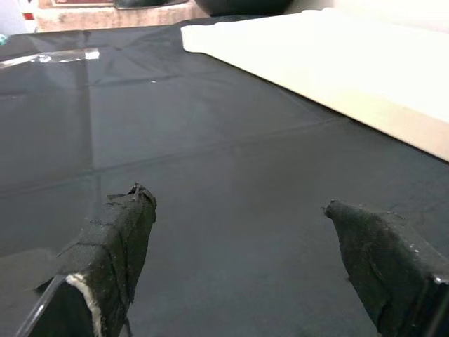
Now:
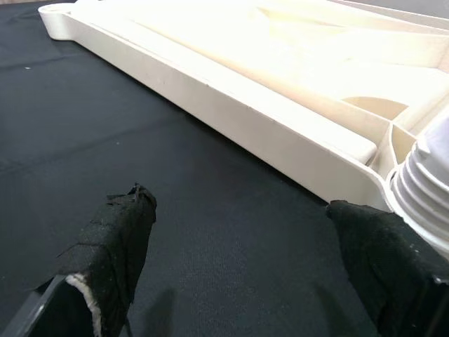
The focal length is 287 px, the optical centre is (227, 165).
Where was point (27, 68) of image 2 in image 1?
[153, 82]
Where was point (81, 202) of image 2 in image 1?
[220, 187]
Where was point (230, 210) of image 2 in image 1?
hidden
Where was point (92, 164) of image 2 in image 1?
[222, 161]
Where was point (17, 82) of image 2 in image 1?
[150, 93]
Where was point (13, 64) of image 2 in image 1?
[143, 78]
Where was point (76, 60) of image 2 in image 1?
[189, 78]
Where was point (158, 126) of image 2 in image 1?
[267, 138]
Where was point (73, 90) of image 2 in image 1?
[194, 103]
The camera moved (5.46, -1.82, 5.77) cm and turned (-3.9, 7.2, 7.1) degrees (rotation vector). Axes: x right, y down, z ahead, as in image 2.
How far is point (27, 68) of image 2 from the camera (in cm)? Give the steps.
Same point in image 1: (153, 82)
Lens distortion: small
With the camera's turn undone = (153, 82) rotated by (3.9, -7.2, -7.1) degrees = (99, 69)
Disparity in x = 99 - 27 = 72 px
Pixels from centre = 99 - 227 = -128 px
Depth = (focal length * move right - pixels from centre * move ahead) / disparity = (287 * 5.46 - (-128) * 5.77) / 72 = (1567.02 - (-738.56)) / 72 = 2305.58 / 72 = 32.0 cm
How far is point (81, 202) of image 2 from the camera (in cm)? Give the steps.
Same point in image 1: (220, 187)
Lens distortion: small
With the camera's turn undone = (220, 187) rotated by (3.9, -7.2, -7.1) degrees = (185, 171)
Disparity in x = 185 - 81 = 104 px
Pixels from centre = 185 - 227 = -42 px
Depth = (focal length * move right - pixels from centre * move ahead) / disparity = (287 * 5.46 - (-42) * 5.77) / 104 = (1567.02 - (-242.34)) / 104 = 1809.36 / 104 = 17.4 cm
